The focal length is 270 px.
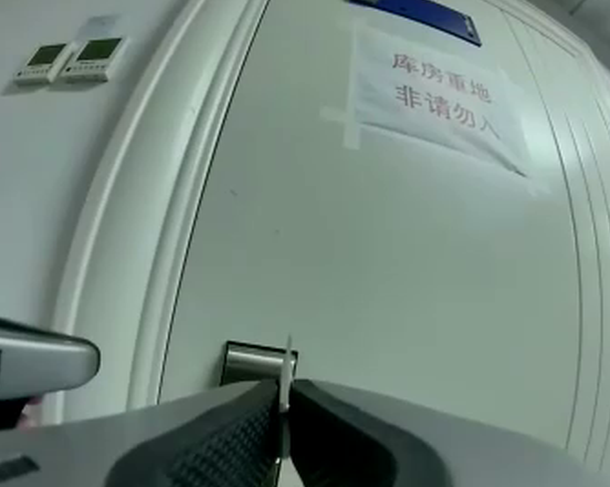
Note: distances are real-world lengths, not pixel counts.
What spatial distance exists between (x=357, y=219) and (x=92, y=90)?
0.396m

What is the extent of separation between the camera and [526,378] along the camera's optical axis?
0.295m

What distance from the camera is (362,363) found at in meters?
0.268

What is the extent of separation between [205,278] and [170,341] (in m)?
0.073

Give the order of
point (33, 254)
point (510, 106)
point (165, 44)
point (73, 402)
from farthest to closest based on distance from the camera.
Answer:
point (510, 106), point (165, 44), point (33, 254), point (73, 402)

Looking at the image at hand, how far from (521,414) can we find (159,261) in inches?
19.24

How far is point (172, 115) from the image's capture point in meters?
0.284

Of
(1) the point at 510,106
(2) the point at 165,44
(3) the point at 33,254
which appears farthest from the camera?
(1) the point at 510,106

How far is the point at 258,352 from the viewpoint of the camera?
25.0 centimetres

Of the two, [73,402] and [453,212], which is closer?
[73,402]

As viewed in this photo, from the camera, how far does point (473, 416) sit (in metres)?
0.272

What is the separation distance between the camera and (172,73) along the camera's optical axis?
29.3 centimetres

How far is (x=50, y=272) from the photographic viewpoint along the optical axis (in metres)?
0.230

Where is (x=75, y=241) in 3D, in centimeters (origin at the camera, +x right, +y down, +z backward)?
(-22.2, -0.3, -21.9)

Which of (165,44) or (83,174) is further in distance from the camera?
(165,44)

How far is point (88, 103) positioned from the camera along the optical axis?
0.287 meters

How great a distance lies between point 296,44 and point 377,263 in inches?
13.40

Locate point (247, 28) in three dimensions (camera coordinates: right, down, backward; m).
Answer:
(-0.084, -0.330, -0.356)

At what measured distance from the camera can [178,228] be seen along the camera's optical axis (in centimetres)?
26.7

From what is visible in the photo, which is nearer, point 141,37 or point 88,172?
point 88,172

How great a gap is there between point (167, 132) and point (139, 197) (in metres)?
0.083

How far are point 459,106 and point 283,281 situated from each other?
38.5cm

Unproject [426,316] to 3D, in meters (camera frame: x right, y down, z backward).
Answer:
(0.138, 0.082, -0.292)
